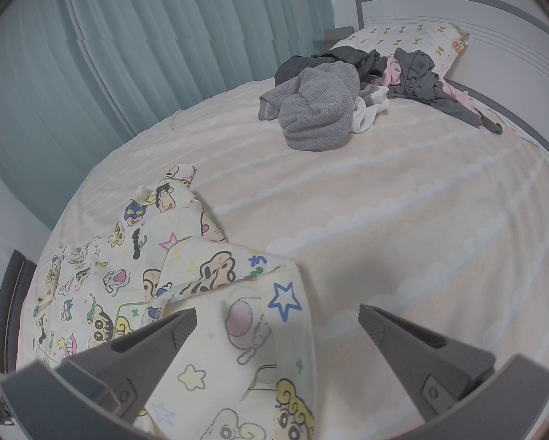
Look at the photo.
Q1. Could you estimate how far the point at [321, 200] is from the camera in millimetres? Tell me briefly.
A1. I'd estimate 175 mm.

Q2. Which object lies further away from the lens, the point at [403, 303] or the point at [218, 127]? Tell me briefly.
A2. That would be the point at [218, 127].

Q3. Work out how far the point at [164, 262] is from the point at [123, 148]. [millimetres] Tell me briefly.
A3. The distance is about 1090 mm.

